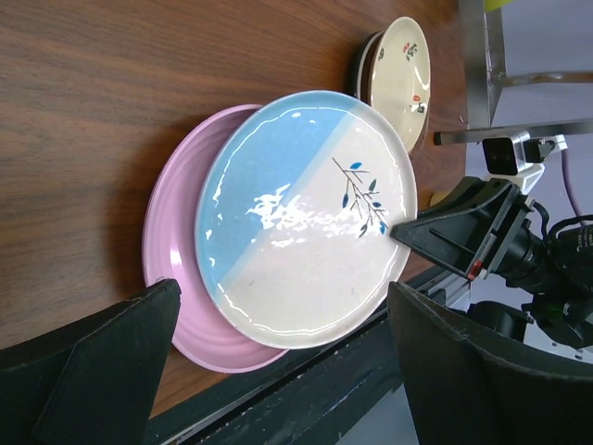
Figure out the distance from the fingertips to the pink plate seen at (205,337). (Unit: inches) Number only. 5.2
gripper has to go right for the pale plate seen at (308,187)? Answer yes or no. yes
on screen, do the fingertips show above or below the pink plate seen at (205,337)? above
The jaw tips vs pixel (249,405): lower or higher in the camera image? higher
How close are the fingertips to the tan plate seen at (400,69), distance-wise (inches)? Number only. 14.6
